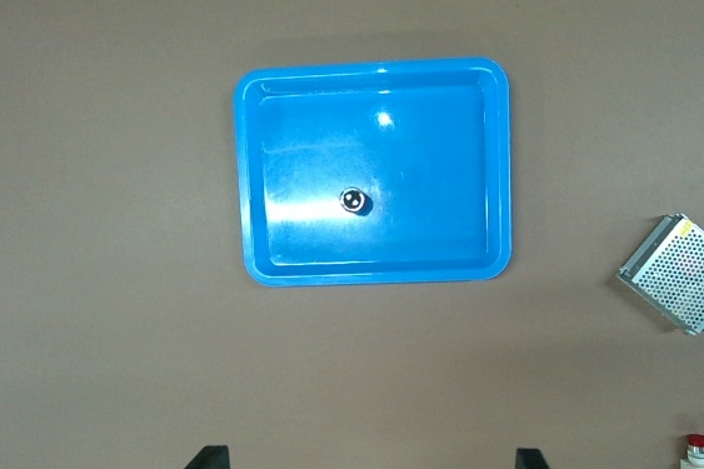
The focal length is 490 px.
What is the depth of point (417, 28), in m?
0.596
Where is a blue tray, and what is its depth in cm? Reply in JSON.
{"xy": [375, 164], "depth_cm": 61.6}
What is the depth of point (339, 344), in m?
0.644
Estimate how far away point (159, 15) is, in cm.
60.4
